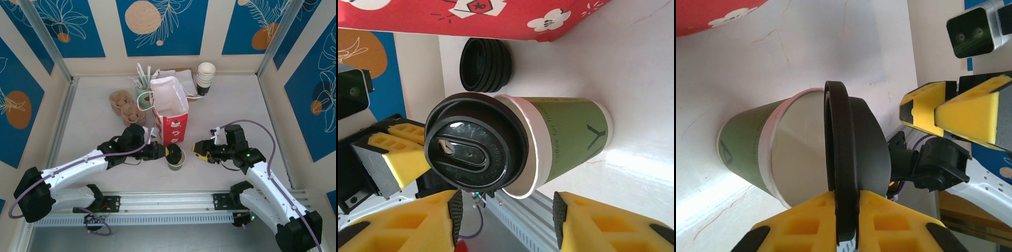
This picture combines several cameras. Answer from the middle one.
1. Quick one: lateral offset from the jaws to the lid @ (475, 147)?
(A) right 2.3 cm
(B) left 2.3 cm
B
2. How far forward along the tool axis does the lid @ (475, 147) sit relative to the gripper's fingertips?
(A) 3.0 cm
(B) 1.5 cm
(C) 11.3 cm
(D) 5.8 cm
D
